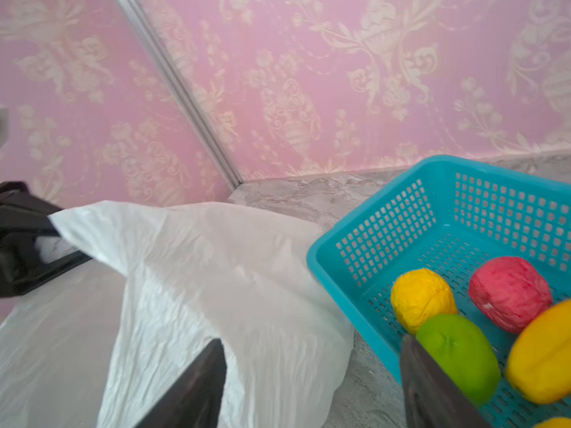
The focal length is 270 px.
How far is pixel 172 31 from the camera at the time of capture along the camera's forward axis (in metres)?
0.72

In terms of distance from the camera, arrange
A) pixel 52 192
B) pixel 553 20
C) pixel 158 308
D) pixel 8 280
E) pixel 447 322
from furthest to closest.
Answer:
pixel 52 192 → pixel 553 20 → pixel 447 322 → pixel 8 280 → pixel 158 308

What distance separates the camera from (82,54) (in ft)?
2.17

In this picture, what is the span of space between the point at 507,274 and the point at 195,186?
822 mm

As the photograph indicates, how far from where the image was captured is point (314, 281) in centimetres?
34.0

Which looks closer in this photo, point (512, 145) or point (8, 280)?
point (8, 280)

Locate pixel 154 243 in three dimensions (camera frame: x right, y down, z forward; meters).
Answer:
(-0.100, 0.020, 0.221)

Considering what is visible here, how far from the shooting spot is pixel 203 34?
0.68 meters

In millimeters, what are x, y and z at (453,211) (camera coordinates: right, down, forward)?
(265, -4, 402)

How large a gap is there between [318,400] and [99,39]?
856 mm

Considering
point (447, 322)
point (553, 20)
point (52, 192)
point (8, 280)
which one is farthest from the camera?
point (52, 192)

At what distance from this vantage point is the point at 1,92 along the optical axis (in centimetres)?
57.1

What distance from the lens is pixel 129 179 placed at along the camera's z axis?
748 mm

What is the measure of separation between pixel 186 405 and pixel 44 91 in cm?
78.5

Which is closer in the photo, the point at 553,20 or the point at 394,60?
the point at 553,20

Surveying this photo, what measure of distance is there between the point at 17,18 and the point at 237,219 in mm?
677

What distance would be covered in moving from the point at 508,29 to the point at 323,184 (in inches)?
17.68

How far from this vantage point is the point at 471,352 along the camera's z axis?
0.763 feet

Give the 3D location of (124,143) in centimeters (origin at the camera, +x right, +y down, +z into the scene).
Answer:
(-41.2, -17.3, 73.5)

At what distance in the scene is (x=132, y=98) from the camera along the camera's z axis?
745 millimetres

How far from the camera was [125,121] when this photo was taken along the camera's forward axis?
0.73m

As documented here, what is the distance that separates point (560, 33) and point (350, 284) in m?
0.47
